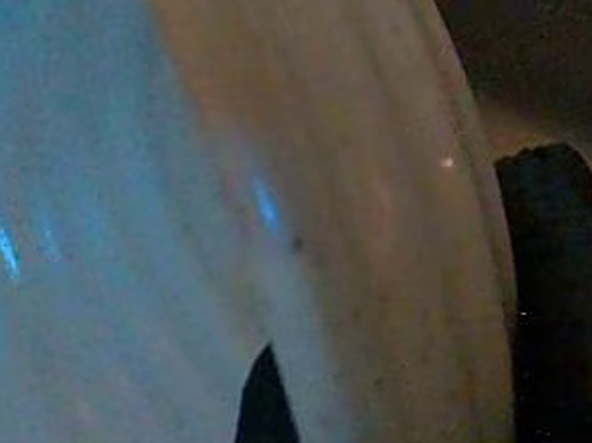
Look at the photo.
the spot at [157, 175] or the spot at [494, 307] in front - The spot at [494, 307]
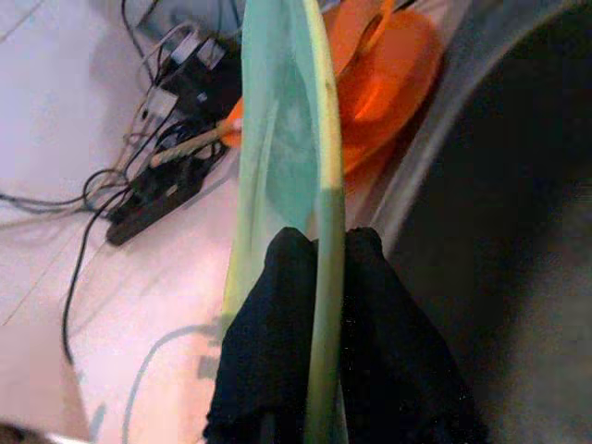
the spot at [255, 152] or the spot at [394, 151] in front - The spot at [255, 152]
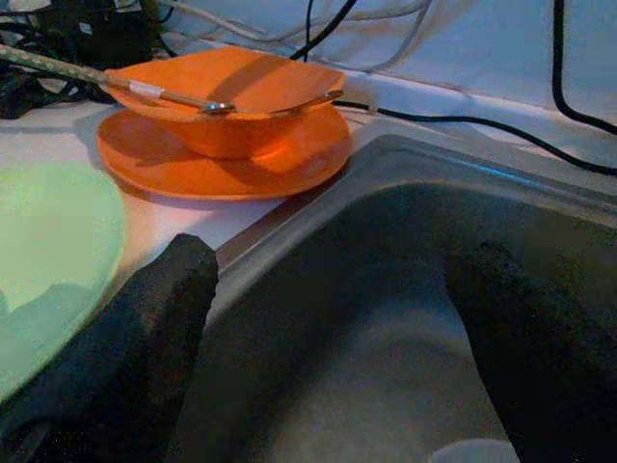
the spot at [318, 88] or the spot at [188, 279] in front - The spot at [188, 279]
